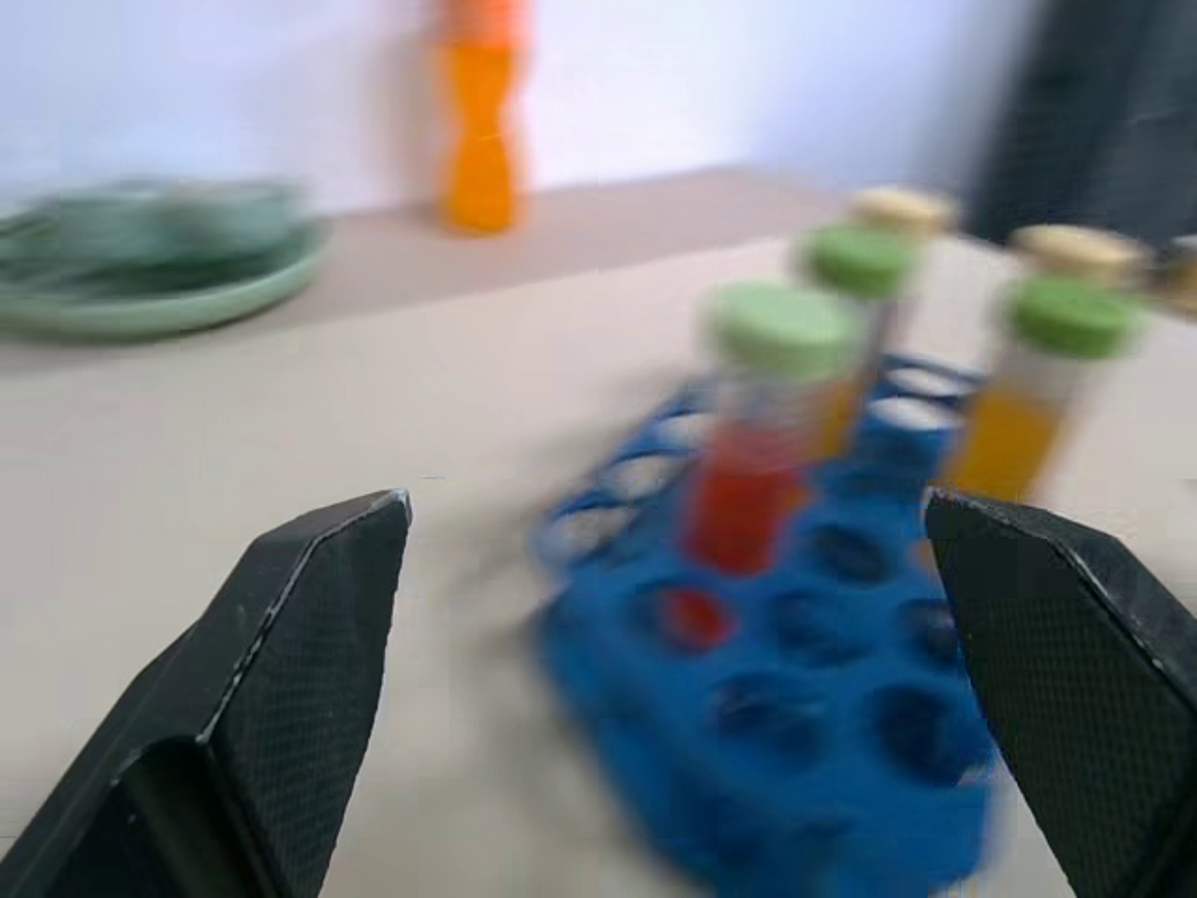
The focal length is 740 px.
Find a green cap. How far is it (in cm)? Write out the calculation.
Position in the image: (782, 332)
Edges: (708, 320), (849, 343)
Apparent size = sqrt((849 - 708)^2 + (343 - 320)^2) = 143 px
Actual size: about 3.2 cm
Depth = focal length * actual size / apparent size = 740 * 3.2 / 143 = 16.6 cm
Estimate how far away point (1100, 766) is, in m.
0.067
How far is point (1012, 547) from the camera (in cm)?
8.1
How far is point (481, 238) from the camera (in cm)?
56.4
